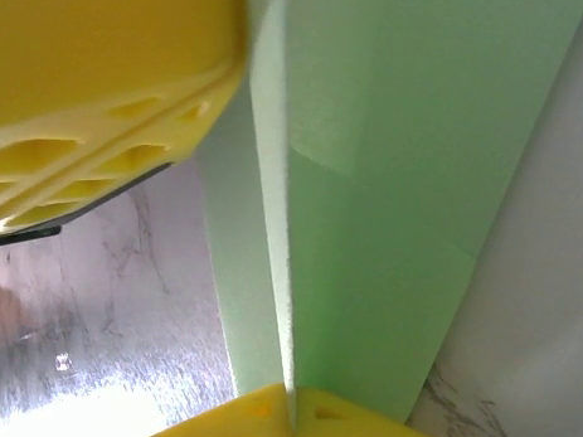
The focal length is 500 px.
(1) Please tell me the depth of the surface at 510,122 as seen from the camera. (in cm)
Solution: That's 6.8cm.
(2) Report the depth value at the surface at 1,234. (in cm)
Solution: 9.0cm from the camera.
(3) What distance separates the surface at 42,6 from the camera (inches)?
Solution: Somewhere near 1.9in.
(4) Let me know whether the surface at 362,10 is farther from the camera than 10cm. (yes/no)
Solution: no
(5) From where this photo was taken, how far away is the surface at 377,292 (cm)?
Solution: 8.3cm.
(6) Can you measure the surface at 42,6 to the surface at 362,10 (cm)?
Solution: Somewhere around 5.1cm.
